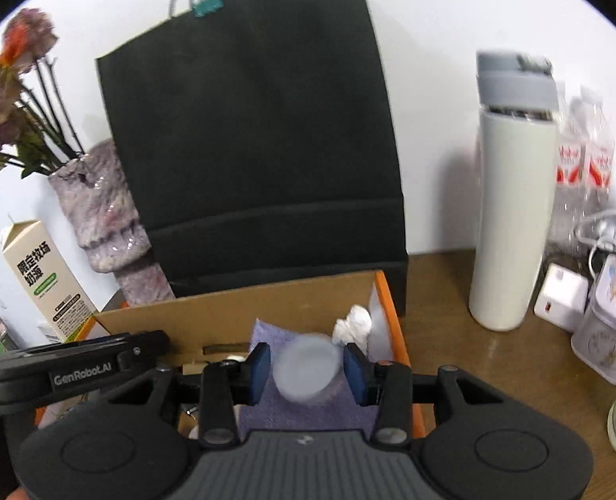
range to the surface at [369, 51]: 15.5 cm
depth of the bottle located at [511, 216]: 17.3 cm
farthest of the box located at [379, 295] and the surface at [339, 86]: the box located at [379, 295]
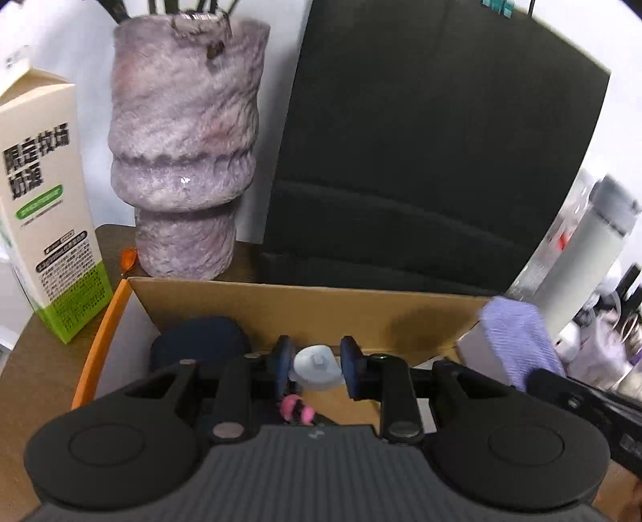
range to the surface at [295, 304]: 21.0 cm
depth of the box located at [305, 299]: 20.8 cm
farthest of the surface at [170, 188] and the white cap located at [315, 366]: the surface at [170, 188]
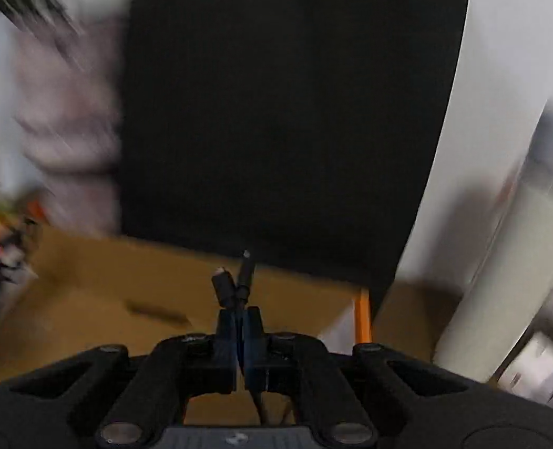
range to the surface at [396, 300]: 38.1 cm
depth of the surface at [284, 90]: 25.7 cm
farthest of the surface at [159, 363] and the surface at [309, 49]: the surface at [309, 49]
